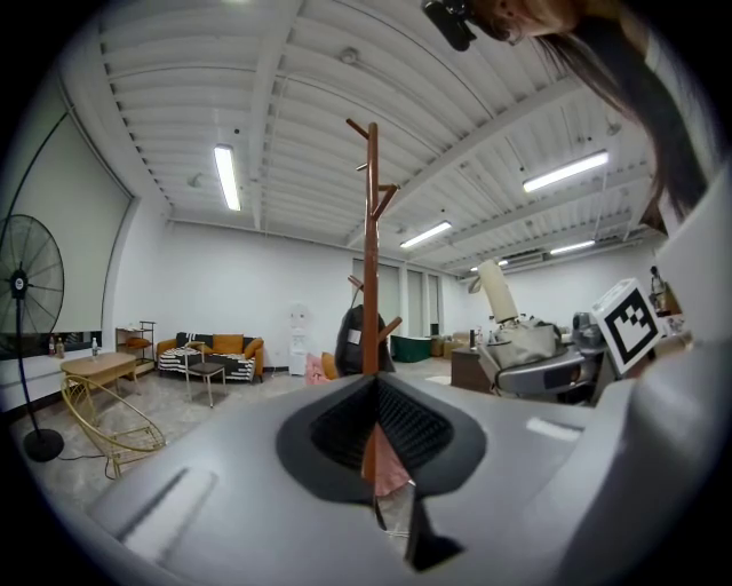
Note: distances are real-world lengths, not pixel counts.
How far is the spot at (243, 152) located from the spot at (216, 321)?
2.7m

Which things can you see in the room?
I can see a brown coat stand, a black fan, a sofa with orange cushions, chairs, a wooden table, a black-and-white marker, ceiling lights and part of a person.

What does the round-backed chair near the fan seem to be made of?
Thin yellow or gold-coloured rods

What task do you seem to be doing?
The gripper seems to be reaching for or holding the upright pole in front of it, perhaps to hang something up or take it down.

